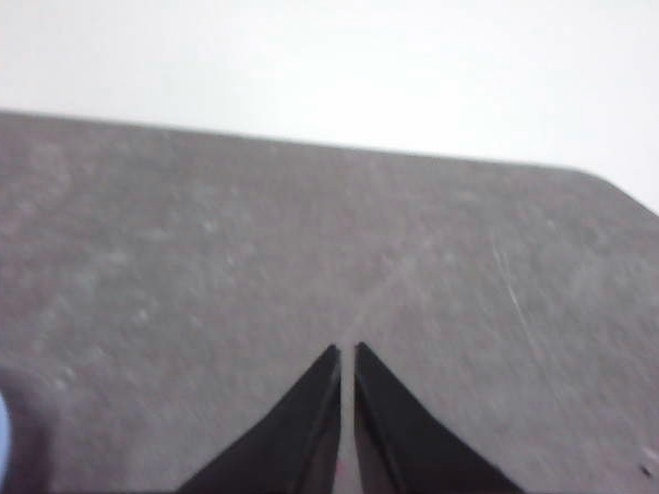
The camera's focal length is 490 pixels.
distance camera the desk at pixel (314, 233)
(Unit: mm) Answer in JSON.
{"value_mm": 481}
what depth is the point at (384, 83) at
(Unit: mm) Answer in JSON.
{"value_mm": 681}
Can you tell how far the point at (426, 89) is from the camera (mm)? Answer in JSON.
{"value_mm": 689}
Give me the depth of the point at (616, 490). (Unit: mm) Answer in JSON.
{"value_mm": 269}
